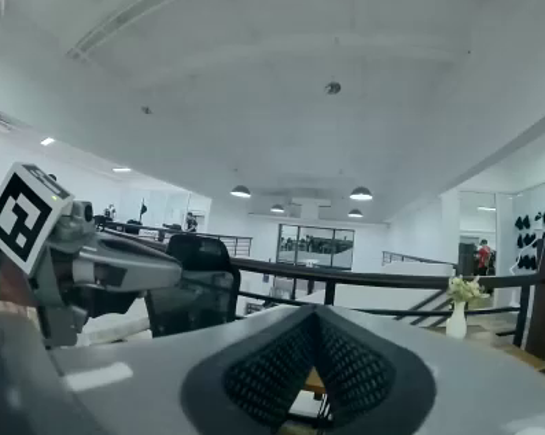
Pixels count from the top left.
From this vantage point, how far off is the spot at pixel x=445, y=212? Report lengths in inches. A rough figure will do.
110 inches

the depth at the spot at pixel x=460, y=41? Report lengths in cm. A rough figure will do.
128 centimetres

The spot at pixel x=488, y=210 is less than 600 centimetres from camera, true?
Yes

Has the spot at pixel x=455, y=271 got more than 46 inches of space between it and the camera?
Yes

